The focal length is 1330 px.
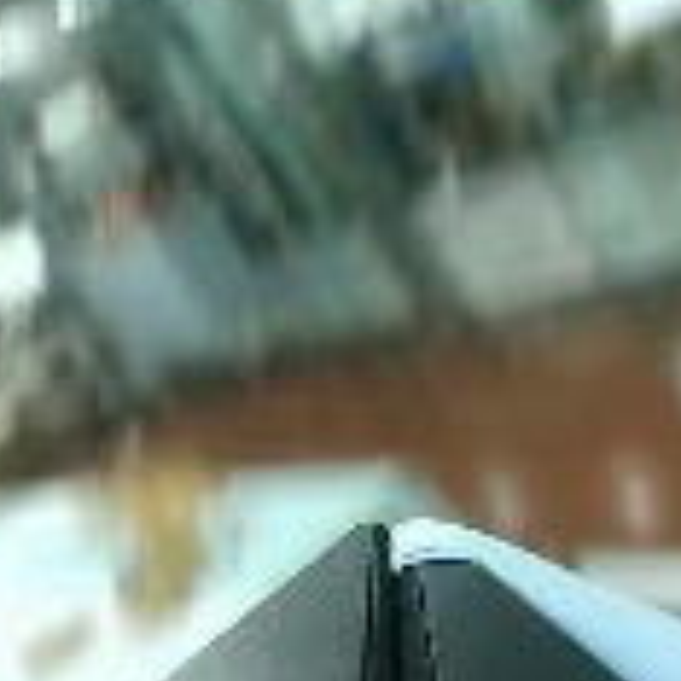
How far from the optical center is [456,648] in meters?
0.13

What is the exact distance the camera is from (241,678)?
116 mm

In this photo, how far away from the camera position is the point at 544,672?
0.12 m

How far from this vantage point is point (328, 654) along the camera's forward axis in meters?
0.12
